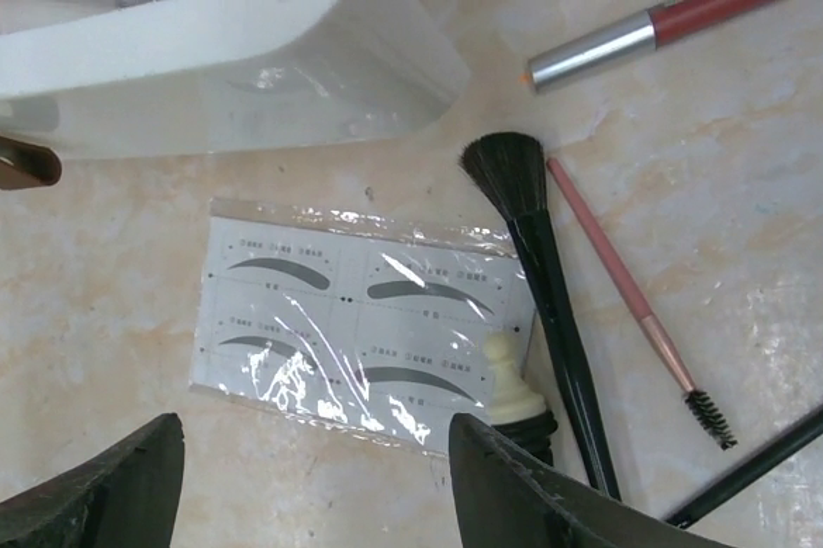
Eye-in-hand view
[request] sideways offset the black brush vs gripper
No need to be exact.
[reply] 0.08 m right.
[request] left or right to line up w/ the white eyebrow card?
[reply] Right.
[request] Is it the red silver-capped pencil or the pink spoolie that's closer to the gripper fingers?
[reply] The pink spoolie.
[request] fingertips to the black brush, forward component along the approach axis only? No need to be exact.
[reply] 0.08 m.
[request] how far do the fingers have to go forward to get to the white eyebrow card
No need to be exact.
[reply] 0.09 m.
